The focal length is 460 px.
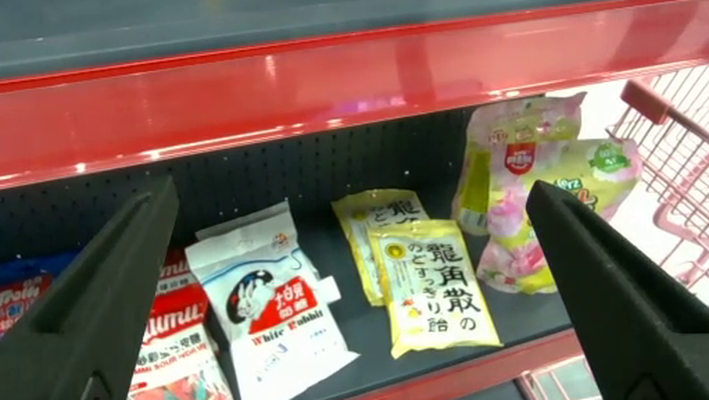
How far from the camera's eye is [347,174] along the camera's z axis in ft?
2.263

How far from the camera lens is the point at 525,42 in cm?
23.1

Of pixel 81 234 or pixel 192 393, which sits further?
pixel 81 234

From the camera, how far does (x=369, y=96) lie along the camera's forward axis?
0.213 metres

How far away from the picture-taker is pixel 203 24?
194mm

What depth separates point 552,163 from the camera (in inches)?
21.13

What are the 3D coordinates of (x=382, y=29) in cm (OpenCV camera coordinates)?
(1.2, -7.5, 20.6)

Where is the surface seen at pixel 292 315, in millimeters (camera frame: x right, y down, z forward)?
(-74, 137, 528)

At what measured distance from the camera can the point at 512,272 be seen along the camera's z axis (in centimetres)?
59.6

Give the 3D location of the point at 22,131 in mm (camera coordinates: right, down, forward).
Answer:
(-132, -27, 171)

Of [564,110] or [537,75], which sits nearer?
[537,75]

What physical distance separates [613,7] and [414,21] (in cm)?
10.9

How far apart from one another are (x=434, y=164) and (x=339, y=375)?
1.211ft

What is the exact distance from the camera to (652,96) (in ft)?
1.909

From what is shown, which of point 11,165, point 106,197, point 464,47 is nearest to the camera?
point 11,165

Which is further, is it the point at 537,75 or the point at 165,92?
the point at 537,75

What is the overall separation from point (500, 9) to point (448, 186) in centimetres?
53.6

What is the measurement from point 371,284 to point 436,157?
245 millimetres

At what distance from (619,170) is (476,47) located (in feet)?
1.316

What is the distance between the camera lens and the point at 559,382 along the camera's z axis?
3.190 feet

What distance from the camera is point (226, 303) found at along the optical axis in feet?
1.716

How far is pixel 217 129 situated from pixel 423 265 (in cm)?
45.5

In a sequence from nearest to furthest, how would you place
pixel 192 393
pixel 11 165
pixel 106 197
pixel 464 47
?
pixel 11 165 → pixel 464 47 → pixel 192 393 → pixel 106 197
